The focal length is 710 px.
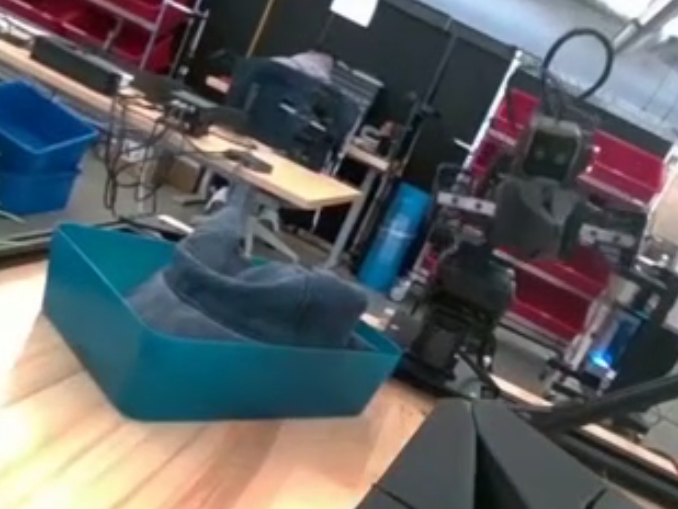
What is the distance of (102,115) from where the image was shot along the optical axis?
6.975 feet

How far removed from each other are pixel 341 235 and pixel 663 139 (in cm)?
206.1

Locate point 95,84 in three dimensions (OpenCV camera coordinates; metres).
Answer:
(-0.691, -0.482, 2.155)

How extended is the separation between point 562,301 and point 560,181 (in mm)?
3834

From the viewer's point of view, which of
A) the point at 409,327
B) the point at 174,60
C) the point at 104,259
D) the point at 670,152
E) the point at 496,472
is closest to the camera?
the point at 496,472

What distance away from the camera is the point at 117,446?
17.35 inches

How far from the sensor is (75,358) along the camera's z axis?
0.524 m

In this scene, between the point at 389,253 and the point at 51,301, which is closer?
the point at 51,301

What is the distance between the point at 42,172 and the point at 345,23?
2246 millimetres

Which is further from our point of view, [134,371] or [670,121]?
[670,121]

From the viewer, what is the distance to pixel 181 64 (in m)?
4.793

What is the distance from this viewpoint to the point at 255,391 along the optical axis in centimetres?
52.8

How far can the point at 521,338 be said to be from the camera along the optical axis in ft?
14.390

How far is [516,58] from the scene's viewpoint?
447.9 cm

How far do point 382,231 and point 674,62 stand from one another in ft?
6.675

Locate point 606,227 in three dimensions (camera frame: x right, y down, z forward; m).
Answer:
(0.232, -0.024, 0.600)

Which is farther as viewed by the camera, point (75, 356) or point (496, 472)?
point (75, 356)

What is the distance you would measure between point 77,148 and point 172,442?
3.157 metres

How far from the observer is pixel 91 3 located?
4660mm

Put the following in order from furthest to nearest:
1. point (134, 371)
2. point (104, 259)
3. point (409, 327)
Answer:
point (409, 327) > point (104, 259) > point (134, 371)

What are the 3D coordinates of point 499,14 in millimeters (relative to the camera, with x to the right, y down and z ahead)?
(1012, -1499, 4504)

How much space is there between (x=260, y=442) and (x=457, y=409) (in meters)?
0.440

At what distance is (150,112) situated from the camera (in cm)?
213.5
